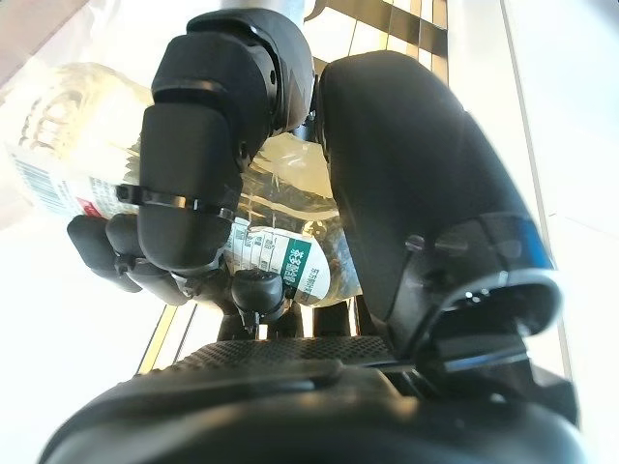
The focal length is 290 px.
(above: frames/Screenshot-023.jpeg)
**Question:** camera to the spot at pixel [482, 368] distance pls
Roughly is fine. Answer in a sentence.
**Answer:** From the viewpoint of this photo, the spot at pixel [482, 368] is 0.05 metres away.

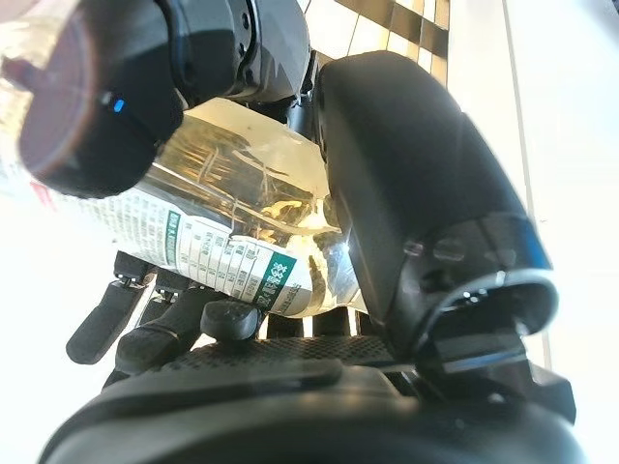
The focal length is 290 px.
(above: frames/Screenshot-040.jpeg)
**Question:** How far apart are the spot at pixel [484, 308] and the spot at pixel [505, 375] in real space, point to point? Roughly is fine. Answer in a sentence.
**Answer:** Going straight from the spot at pixel [484, 308] to the spot at pixel [505, 375] covers 0.01 metres.

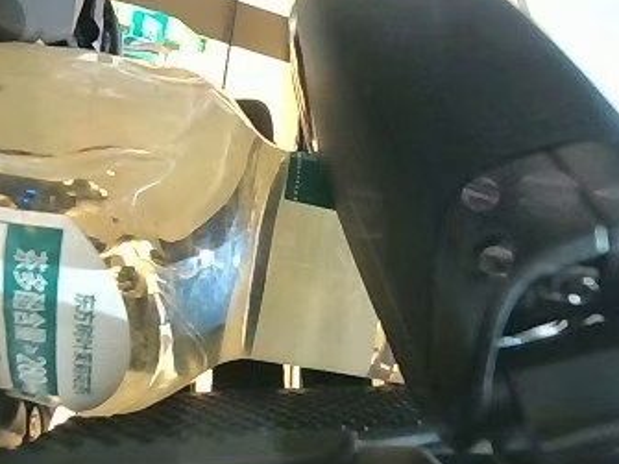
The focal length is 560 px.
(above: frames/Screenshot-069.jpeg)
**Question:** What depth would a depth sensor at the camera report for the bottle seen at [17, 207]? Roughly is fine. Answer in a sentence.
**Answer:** The bottle seen at [17, 207] is at a depth of 0.07 metres.

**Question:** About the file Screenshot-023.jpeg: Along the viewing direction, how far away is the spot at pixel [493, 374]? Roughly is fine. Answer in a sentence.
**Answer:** The depth of the spot at pixel [493, 374] is 0.05 metres.

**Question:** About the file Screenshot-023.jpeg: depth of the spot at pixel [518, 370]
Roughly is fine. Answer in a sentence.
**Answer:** The spot at pixel [518, 370] has a depth from the camera of 0.05 metres.

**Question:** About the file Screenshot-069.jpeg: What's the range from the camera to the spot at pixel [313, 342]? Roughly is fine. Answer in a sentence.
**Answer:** In camera coordinates, the spot at pixel [313, 342] has a depth of 0.09 metres.

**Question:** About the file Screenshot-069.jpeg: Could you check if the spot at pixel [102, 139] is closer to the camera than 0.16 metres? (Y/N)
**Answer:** Y.

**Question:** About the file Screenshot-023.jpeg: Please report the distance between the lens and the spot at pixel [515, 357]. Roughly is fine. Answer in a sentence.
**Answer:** Measured from the camera, the spot at pixel [515, 357] is 0.05 metres away.

